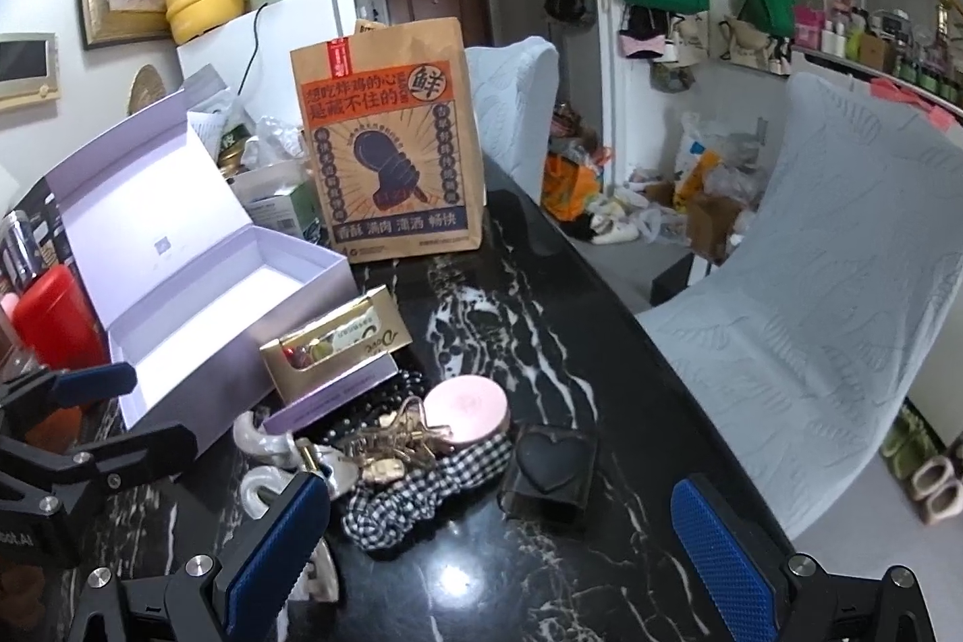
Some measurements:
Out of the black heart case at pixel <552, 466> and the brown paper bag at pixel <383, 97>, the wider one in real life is the brown paper bag.
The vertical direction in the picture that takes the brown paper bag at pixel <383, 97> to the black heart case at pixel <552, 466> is down.
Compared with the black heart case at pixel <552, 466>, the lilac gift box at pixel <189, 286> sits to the left in the photo.
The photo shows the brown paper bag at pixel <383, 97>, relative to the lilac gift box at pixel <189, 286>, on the right.
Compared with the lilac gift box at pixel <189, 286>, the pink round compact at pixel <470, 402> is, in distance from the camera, closer.
